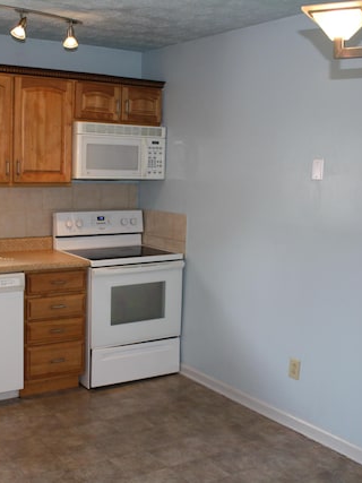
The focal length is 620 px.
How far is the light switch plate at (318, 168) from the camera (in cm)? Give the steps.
Opposite edges: (318, 158), (316, 180)
Physical span: about 12.2 cm
Span in the image = sqrt((318 - 316)^2 + (180 - 158)^2) = 22 px
Distance = focal length * physical span / span in the image = 620 * 12.2 / 22 = 343.8 cm
